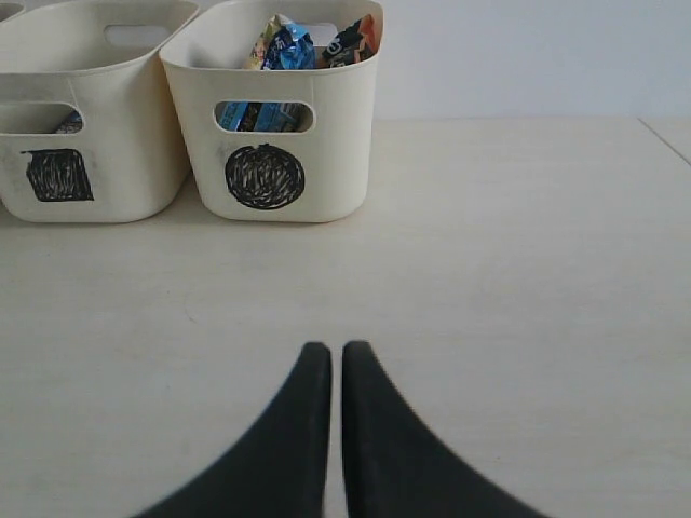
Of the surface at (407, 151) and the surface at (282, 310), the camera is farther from the surface at (407, 151).
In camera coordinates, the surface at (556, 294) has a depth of 0.399m.
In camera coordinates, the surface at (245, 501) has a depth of 0.061m.
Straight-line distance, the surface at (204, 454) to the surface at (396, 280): 0.189m.
